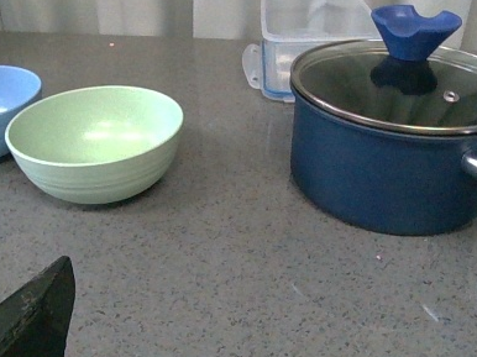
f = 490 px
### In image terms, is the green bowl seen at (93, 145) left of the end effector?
Yes.

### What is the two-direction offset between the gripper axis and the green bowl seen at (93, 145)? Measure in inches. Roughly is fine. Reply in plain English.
To center the green bowl seen at (93, 145) on the tool axis, the gripper moves 5 inches left and 6 inches down.

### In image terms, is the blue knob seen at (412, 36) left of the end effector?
No.

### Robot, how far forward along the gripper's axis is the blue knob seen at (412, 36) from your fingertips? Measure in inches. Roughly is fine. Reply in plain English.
Ignoring sideways offset, the blue knob seen at (412, 36) is ahead of the fingertips along the tool axis by 10 inches.

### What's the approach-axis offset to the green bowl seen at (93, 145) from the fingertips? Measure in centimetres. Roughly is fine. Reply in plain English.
The approach depth from the fingertips to the green bowl seen at (93, 145) is about 31 centimetres.

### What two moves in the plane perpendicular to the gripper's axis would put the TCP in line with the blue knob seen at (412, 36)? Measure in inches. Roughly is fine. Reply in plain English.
Aligning the claw with the blue knob seen at (412, 36) in gripper coordinates takes 5 inches right and 1 inch down.

